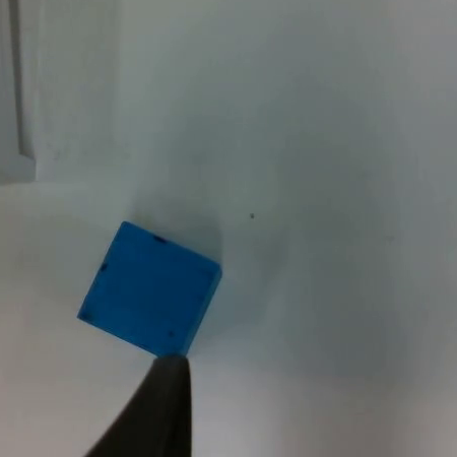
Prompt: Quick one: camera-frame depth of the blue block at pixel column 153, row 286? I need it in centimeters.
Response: about 28 centimeters

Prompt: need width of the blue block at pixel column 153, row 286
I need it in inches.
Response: about 2 inches

